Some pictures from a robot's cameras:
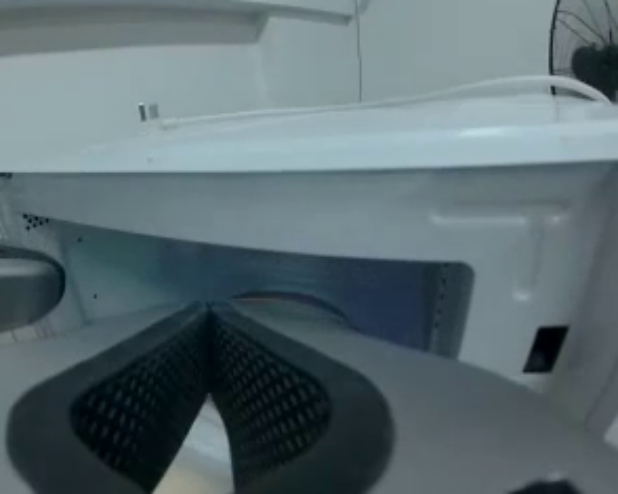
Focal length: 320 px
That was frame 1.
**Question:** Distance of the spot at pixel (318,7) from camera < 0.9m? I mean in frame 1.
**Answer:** no

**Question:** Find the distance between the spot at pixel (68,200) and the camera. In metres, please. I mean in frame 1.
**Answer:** ~0.145m

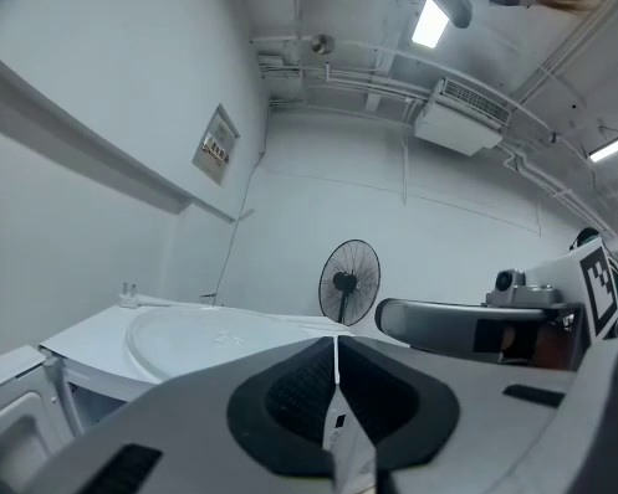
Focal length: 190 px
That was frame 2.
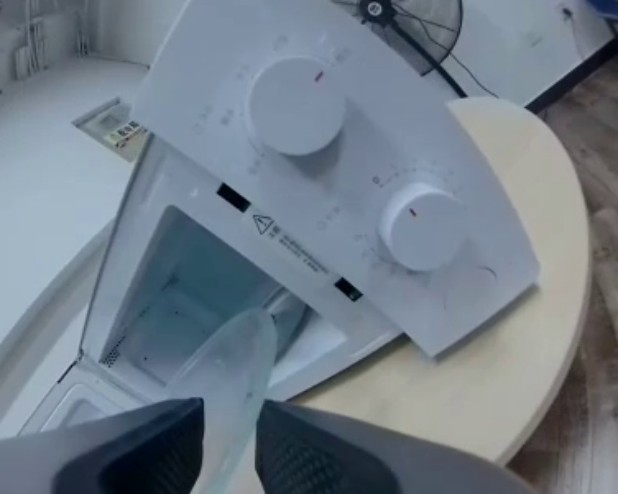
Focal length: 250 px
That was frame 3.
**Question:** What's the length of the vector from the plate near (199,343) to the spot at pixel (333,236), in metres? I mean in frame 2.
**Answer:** ~1.700m

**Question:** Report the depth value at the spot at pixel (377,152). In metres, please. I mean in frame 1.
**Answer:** ~0.110m

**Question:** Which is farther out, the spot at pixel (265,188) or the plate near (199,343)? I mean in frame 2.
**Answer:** the spot at pixel (265,188)

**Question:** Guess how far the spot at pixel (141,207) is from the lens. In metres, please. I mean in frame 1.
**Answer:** ~0.130m

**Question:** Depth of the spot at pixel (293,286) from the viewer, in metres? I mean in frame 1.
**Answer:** ~0.416m

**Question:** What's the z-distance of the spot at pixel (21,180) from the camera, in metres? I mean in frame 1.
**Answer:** ~0.155m

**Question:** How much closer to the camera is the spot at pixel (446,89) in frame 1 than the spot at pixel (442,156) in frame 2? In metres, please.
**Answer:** 0.380m

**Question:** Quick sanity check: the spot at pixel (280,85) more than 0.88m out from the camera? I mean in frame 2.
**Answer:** yes

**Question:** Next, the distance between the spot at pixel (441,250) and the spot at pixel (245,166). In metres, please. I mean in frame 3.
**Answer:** ~0.102m

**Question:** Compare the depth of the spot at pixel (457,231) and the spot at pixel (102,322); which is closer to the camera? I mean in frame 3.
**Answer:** the spot at pixel (457,231)

